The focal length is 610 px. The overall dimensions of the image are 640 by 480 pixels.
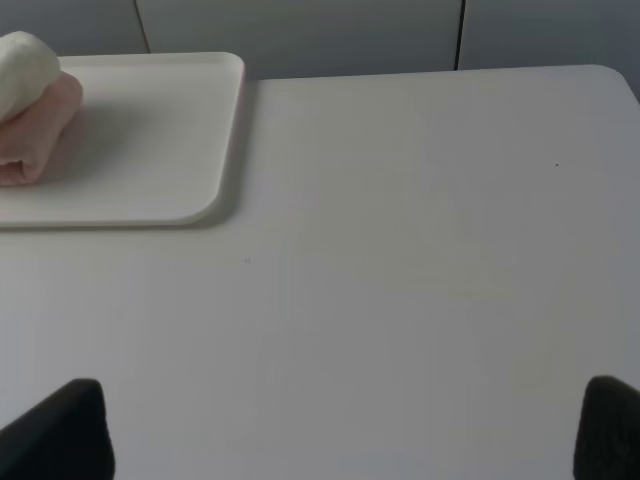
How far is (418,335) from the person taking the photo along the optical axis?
1.407 feet

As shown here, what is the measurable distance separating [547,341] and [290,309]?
18.1 cm

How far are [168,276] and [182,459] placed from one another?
0.15 m

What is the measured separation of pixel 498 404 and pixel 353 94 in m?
0.36

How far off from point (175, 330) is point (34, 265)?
0.14 meters

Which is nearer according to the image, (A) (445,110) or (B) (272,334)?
(B) (272,334)

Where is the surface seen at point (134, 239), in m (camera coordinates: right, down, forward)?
(-0.152, -0.003, 0.500)

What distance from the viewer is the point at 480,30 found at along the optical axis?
0.69 meters

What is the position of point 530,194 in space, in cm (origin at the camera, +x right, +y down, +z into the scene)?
(17.7, -4.1, 52.0)

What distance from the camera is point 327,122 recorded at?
598 millimetres

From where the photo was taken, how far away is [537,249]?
1.571 feet

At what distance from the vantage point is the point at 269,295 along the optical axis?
1.492 ft

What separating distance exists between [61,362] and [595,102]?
0.53 meters

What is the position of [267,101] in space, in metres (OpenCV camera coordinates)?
(-0.056, -0.146, 0.632)

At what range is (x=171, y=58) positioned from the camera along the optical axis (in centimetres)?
69.0

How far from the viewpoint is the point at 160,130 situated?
0.61 metres

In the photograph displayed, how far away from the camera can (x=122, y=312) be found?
45.0 centimetres

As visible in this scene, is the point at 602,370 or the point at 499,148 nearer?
the point at 602,370

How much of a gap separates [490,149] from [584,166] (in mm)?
81

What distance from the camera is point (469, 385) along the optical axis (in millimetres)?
404
